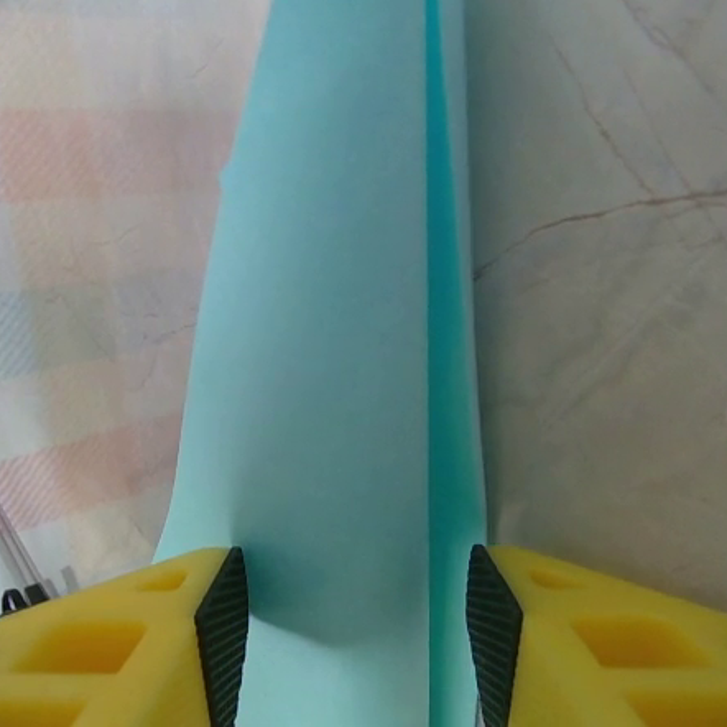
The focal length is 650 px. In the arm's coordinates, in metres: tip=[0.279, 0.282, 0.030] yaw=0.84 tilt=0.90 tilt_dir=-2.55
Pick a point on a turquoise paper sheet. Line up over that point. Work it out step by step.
Turquoise paper sheet: at (329, 459)
Where the gripper would land: (356, 578)
Offset right in the picture ≈ -0.001 m
Offset up in the picture ≈ 0.019 m
Picture right, in the arm's axes = (cos(yaw), sin(yaw)) = (cos(0.84), sin(0.84)) = (0.667, 0.745)
Picture up, in the arm's axes = (-sin(yaw), cos(yaw)) = (-0.745, 0.667)
Move = offset right · picture right + offset up · picture up = -0.001 · (0.667, 0.745) + 0.019 · (-0.745, 0.667) = (-0.015, 0.012) m
Target = tip + move = (0.279, 0.282) + (-0.015, 0.012) = (0.264, 0.294) m
Length of the move = √((-0.015)² + 0.012²) = 0.019 m
Lined up before moving (within 0.02 m)? 0.019 < 0.02, so yes
